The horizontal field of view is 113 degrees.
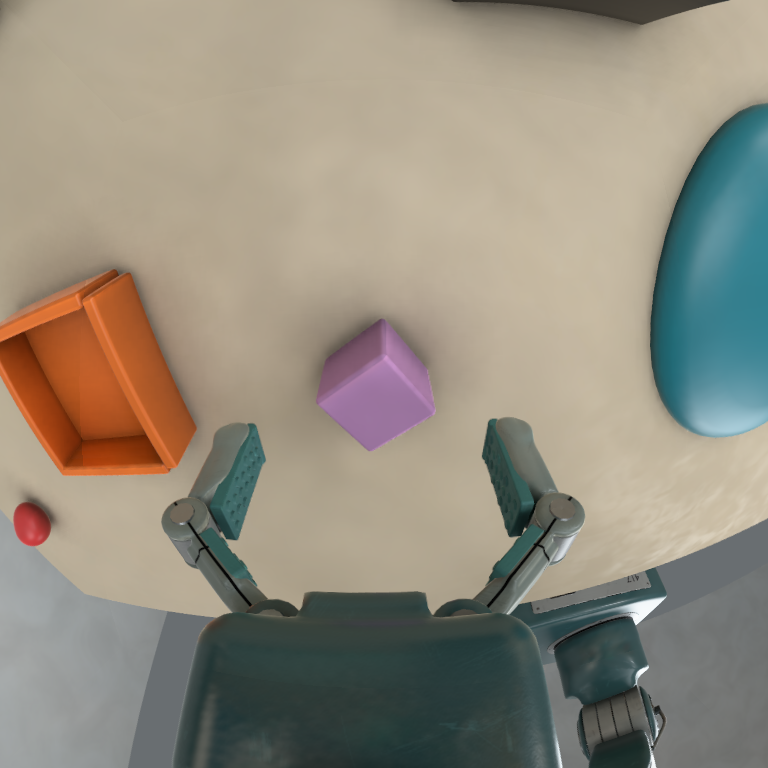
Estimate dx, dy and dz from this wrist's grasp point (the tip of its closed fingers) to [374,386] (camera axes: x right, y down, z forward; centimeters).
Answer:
(0.0, -1.6, 3.1)

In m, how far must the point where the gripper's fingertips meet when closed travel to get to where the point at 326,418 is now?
0.089

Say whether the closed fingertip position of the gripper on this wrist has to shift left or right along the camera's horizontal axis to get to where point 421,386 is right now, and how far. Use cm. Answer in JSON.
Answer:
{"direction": "right", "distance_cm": 1.9}

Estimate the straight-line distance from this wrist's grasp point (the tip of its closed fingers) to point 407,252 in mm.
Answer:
82

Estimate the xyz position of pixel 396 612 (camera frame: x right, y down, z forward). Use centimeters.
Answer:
(0.2, 3.8, 5.6)

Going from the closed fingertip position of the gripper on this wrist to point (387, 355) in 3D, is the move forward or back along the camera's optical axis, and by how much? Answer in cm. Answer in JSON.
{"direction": "forward", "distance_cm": 2.6}

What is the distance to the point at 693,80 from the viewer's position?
0.100 metres

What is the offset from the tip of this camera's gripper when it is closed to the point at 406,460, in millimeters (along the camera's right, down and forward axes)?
(17, 27, 102)

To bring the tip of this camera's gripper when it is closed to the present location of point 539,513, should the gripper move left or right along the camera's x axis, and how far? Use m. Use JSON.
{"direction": "right", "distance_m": 0.040}

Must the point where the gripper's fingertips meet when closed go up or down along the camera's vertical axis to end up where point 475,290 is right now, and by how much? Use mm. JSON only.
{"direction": "up", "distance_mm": 59}

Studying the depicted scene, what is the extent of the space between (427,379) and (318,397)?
2.00 inches

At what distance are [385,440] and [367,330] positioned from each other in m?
0.049

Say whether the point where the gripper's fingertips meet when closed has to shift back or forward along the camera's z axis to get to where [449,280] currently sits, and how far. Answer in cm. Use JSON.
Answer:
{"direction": "forward", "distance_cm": 4.4}

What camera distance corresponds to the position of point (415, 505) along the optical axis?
0.244 metres

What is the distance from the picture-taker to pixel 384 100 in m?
0.121

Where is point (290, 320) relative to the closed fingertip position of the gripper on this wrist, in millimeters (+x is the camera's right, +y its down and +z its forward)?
(-39, -46, 54)

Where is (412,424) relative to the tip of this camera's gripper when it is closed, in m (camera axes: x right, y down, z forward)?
(0.016, 0.000, 0.041)

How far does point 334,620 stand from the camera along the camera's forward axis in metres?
0.054

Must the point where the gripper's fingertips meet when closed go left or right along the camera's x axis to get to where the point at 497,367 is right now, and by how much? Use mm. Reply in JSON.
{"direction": "right", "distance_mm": 60}
